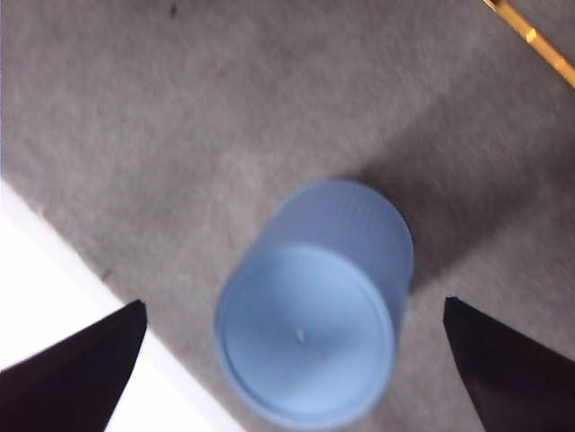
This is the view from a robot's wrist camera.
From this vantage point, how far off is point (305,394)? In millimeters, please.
~120 millimeters
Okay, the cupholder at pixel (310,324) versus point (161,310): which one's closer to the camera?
the cupholder at pixel (310,324)
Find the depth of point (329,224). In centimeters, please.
~13.7 centimeters
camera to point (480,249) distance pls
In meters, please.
~0.209 meters
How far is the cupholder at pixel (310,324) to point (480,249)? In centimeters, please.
~13.0 centimeters
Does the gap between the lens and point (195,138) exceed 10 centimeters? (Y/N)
Y
